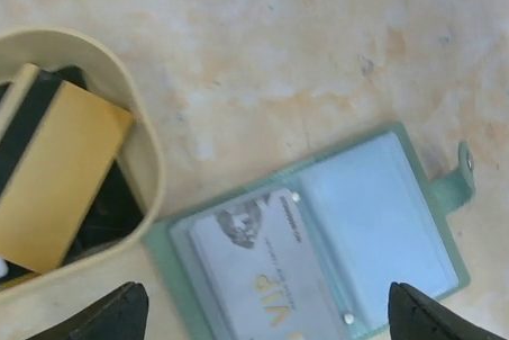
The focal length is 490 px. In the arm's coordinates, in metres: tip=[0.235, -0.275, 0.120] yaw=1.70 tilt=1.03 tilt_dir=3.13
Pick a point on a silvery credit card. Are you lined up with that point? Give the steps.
Silvery credit card: at (248, 239)
Spot straight below the gripper: (224, 299)
Offset right in the picture ≈ 0.012 m
Offset up in the picture ≈ 0.030 m
Picture right, in the arm's axes = (cos(yaw), sin(yaw)) = (cos(1.70), sin(1.70)) = (-0.129, 0.992)
Picture up, in the arm's axes = (-sin(yaw), cos(yaw)) = (-0.992, -0.129)
Move = offset right × picture right + offset up × picture up = 0.012 × (-0.129, 0.992) + 0.030 × (-0.992, -0.129) = (-0.031, 0.008) m
Target = tip + move = (0.235, -0.275) + (-0.031, 0.008) = (0.204, -0.267) m
Length of the move = √((-0.031)² + 0.008²) = 0.032 m
Lined up (within 0.02 m)? 0.032 ≥ 0.02, so no
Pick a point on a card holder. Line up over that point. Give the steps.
Card holder: at (347, 211)
Spot straight below the gripper: (224, 299)
Offset right in the picture ≈ 0.068 m
Offset up in the picture ≈ 0.048 m
Picture right, in the arm's axes = (cos(yaw), sin(yaw)) = (cos(1.70), sin(1.70)) = (-0.129, 0.992)
Picture up, in the arm's axes = (-sin(yaw), cos(yaw)) = (-0.992, -0.129)
Move = offset right × picture right + offset up × picture up = 0.068 × (-0.129, 0.992) + 0.048 × (-0.992, -0.129) = (-0.056, 0.061) m
Target = tip + move = (0.235, -0.275) + (-0.056, 0.061) = (0.179, -0.214) m
Length of the move = √((-0.056)² + 0.061²) = 0.083 m
Lined up to begin with (within 0.02 m)? 0.083 ≥ 0.02, so no
